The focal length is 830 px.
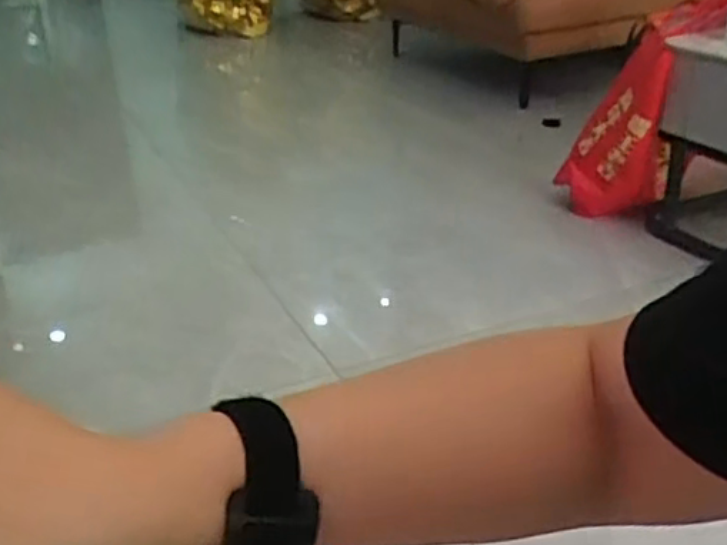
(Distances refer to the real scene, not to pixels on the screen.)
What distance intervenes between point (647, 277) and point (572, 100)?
3.402 feet

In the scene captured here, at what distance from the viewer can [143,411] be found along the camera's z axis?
124.5 cm

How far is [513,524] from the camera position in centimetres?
36.5

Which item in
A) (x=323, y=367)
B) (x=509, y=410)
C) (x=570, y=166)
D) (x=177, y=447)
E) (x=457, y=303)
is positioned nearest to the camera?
(x=177, y=447)

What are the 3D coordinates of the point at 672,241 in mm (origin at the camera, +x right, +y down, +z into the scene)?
(564, -56, 1557)

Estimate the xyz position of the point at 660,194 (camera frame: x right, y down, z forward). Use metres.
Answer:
(0.574, -0.151, 1.643)

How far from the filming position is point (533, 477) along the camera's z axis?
356mm

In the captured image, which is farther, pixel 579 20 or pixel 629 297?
pixel 579 20

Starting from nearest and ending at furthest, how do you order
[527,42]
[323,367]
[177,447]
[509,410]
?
[177,447] < [509,410] < [323,367] < [527,42]

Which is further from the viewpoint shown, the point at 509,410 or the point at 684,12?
the point at 684,12

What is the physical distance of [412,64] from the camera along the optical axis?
7.774 feet

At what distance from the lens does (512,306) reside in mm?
1400

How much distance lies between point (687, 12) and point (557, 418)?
134.7 centimetres

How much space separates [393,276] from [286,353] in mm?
641

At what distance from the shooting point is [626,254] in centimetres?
147.6

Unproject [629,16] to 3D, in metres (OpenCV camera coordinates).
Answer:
(0.749, -0.724, 2.386)

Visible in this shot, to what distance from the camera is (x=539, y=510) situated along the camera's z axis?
363mm

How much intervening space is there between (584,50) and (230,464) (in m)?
2.28

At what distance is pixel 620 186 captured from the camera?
5.434 feet

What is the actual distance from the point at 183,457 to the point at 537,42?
2.16 meters

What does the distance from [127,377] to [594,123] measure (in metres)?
0.97

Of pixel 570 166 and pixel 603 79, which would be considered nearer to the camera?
pixel 570 166

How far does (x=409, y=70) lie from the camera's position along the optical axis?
92.10 inches
